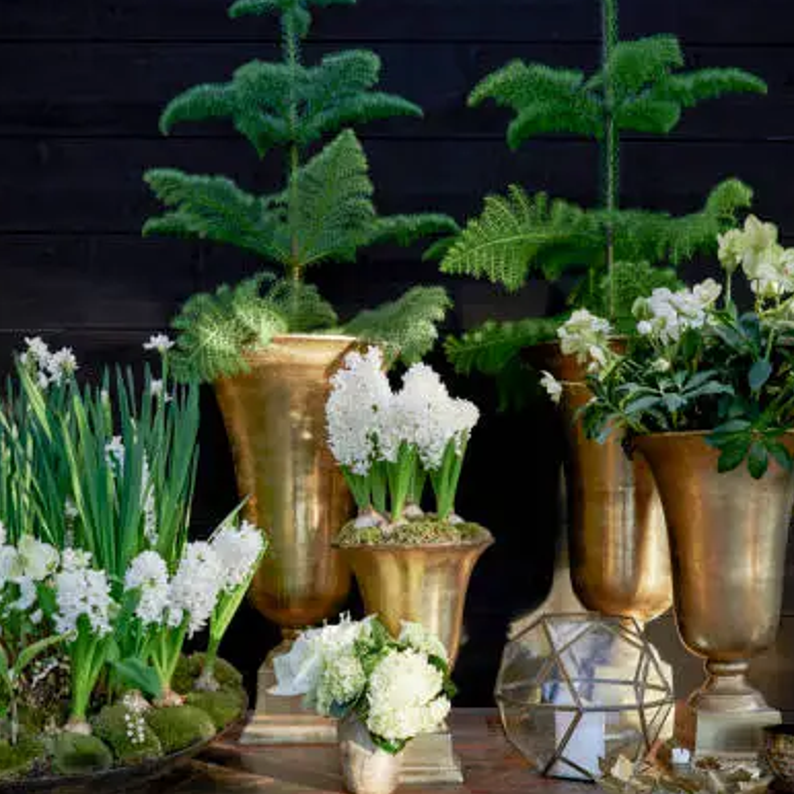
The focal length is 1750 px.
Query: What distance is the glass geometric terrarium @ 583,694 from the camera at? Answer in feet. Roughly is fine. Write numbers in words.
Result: seven feet
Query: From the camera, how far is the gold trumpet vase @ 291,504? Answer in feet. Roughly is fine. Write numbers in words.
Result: seven feet
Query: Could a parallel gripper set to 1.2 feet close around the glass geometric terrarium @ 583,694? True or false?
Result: true
